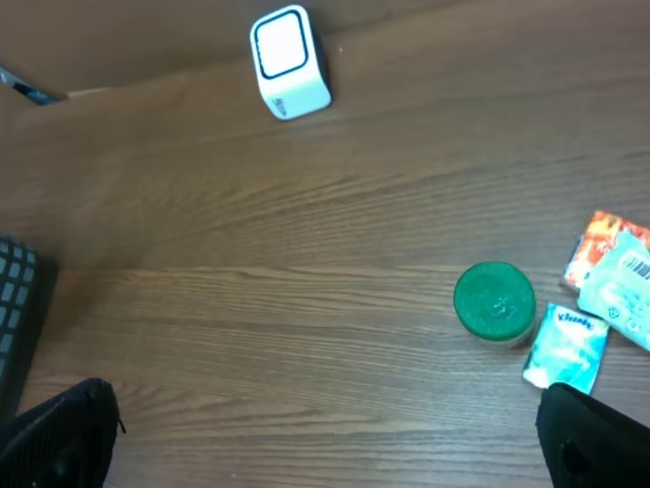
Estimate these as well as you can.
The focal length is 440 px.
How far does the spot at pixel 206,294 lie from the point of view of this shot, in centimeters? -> Approximately 59.8 cm
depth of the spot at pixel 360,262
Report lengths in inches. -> Approximately 20.5 in
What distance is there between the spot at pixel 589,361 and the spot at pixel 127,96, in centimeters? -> Approximately 85.1 cm
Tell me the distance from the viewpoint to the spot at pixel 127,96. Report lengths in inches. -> Approximately 33.0 in
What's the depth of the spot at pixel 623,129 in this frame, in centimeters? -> Approximately 44.8 cm
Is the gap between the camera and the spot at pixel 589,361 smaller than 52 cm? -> Yes
